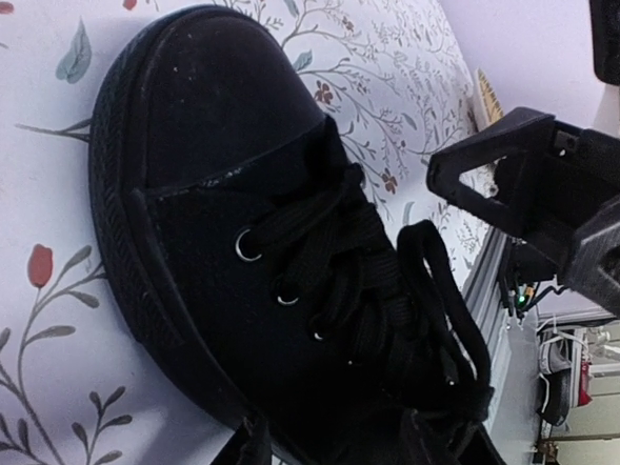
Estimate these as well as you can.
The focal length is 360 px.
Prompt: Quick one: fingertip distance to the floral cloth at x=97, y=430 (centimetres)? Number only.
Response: 7

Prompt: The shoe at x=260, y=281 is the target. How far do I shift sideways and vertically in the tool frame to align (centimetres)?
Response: 2 left / 4 up

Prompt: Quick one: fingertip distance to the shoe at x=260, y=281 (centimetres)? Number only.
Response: 5

